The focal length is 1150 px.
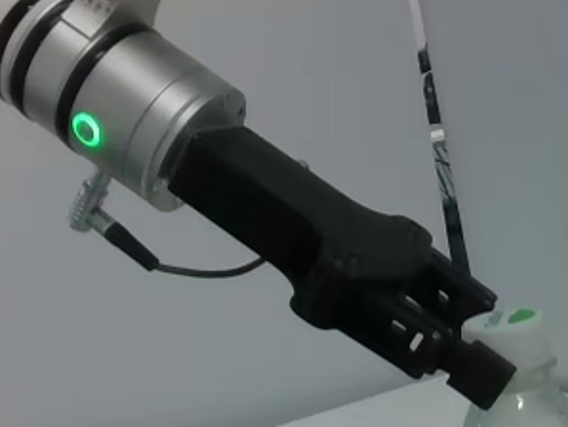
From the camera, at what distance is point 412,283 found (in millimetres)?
431

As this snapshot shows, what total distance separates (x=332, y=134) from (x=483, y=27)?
0.505 feet

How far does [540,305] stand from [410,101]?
0.208 meters

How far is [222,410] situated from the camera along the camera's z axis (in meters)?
0.956

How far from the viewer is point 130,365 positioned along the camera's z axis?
0.930m

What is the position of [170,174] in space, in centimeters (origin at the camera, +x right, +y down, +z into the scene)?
(-4.3, -1.5, 45.2)

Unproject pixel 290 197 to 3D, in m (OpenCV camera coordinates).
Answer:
(0.002, -0.006, 0.432)

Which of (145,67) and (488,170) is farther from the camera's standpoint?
(488,170)

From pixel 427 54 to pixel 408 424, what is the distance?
314 millimetres

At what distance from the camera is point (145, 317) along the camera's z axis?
93.1cm

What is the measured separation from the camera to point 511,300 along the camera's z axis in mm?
940

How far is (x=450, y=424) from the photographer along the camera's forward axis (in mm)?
866

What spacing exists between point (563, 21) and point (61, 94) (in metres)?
0.441

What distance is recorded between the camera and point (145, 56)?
1.500ft

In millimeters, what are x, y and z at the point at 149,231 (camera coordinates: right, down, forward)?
(-106, 15, 926)

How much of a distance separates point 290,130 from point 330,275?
547 mm

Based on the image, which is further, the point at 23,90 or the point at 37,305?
the point at 37,305

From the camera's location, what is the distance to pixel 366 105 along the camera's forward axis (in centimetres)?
96.9

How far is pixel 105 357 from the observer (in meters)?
0.924

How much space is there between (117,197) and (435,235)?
273 mm

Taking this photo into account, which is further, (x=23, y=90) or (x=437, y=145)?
(x=437, y=145)
